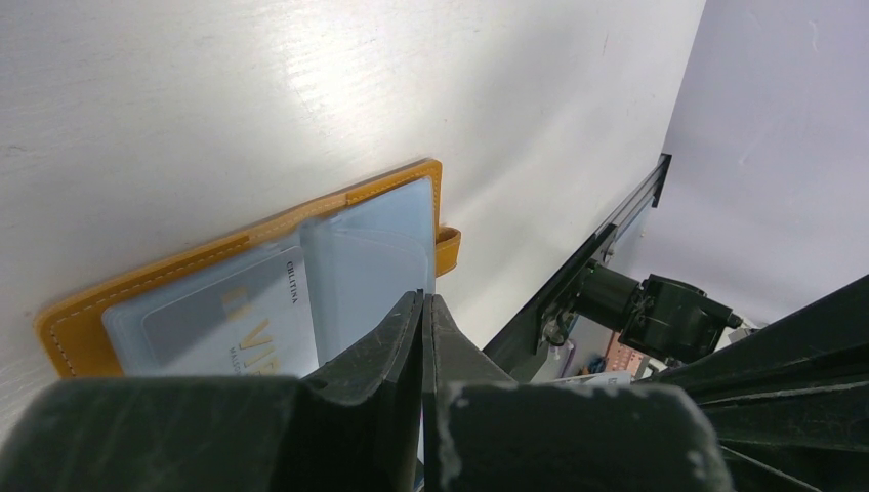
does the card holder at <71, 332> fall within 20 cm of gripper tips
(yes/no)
yes
